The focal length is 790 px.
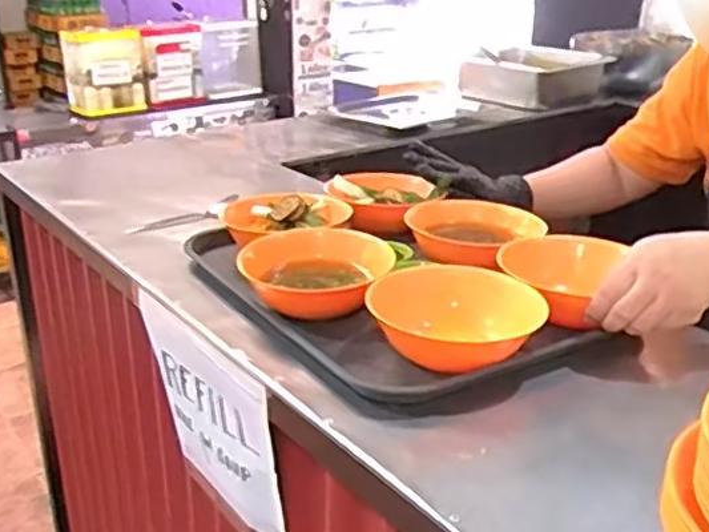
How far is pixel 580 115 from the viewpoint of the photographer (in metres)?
1.789

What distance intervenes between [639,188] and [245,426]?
69.9 centimetres

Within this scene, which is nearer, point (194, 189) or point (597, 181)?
point (597, 181)

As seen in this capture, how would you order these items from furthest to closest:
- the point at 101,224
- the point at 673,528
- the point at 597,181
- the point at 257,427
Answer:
the point at 597,181 → the point at 101,224 → the point at 257,427 → the point at 673,528

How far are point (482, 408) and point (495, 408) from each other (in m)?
0.011

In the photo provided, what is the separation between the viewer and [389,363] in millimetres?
697

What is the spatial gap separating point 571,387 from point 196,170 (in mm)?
841

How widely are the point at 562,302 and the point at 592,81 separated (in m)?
1.152

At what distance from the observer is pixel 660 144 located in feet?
3.650

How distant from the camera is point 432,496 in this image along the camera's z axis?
0.538 m

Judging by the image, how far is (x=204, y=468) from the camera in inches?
35.29

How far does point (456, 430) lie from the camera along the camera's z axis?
0.616m

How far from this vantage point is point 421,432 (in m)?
0.613

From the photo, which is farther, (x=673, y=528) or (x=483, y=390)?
(x=483, y=390)

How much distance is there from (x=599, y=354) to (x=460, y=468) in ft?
0.748

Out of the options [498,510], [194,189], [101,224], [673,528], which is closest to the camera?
[673,528]

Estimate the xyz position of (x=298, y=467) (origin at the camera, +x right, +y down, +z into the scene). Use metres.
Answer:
(-0.049, 0.177, 0.690)

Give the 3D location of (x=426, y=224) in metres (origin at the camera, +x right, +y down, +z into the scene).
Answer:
(0.083, -0.049, 0.918)

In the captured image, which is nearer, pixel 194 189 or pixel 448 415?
pixel 448 415

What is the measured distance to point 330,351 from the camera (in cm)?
72.4

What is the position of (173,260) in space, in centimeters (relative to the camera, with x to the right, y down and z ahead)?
(-21.4, -0.7, 92.6)

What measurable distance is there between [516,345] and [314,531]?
0.808 feet

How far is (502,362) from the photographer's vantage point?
2.195 feet
